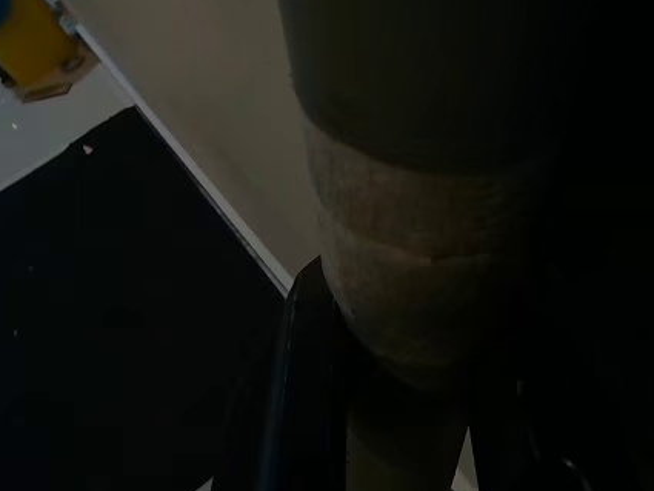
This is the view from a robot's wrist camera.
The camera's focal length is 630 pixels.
(1) how about the grey taped pole at x=416, y=280, is it farther than 5.8 inches from the camera
A: No
B: Yes
Solution: A
(2) Work out how far point x=467, y=293 is from the camera's viewpoint. No need to be exact.
Solution: 3 inches
(3) i need the depth for point x=297, y=337
A: 6 inches
B: 3 inches
Solution: B
(4) Estimate depth: point x=316, y=387. No need to be exact.
Solution: 3 inches
(5) From the camera, how far is point x=439, y=350? No need to be exact.
Solution: 3 inches
(6) What's the distance to point x=313, y=345 from the camera position?
A: 2 inches
B: 3 inches
Solution: B
